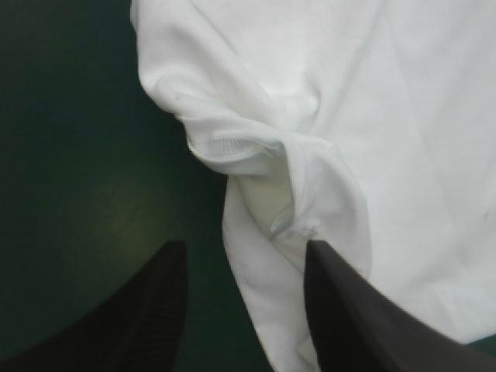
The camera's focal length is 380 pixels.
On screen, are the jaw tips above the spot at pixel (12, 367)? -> Yes.
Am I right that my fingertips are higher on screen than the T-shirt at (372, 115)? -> No.
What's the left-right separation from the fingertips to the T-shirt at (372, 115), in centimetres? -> 6.4 centimetres right or so.
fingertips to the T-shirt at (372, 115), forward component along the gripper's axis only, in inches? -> I'd say 3.6 inches.
